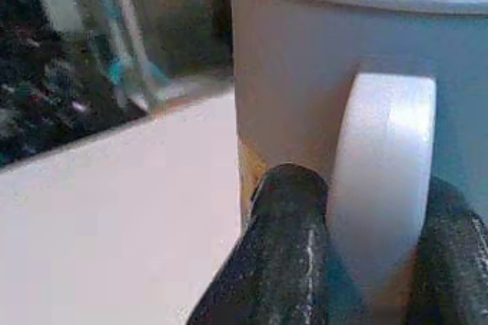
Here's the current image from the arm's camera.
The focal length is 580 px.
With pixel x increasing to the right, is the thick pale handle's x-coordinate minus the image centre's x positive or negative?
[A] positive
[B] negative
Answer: A
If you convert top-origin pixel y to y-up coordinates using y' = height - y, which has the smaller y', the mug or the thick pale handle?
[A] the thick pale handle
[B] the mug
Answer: A
